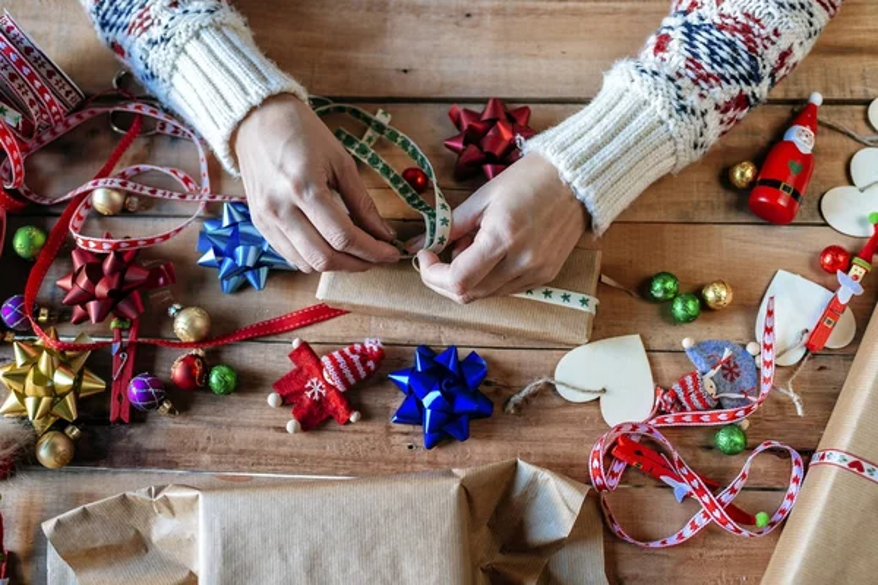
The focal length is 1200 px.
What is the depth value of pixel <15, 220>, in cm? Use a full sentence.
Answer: From where the picture was taken, pixel <15, 220> is about 92.9cm away.
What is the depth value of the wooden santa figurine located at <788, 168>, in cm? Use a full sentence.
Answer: From where the picture was taken, the wooden santa figurine located at <788, 168> is about 88.8cm away.
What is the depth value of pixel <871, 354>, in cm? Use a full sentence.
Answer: From where the picture was taken, pixel <871, 354> is about 85.4cm away.
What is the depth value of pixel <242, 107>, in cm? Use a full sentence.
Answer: From where the picture was taken, pixel <242, 107> is about 82.5cm away.
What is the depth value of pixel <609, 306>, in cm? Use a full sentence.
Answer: From where the picture was taken, pixel <609, 306> is about 89.8cm away.
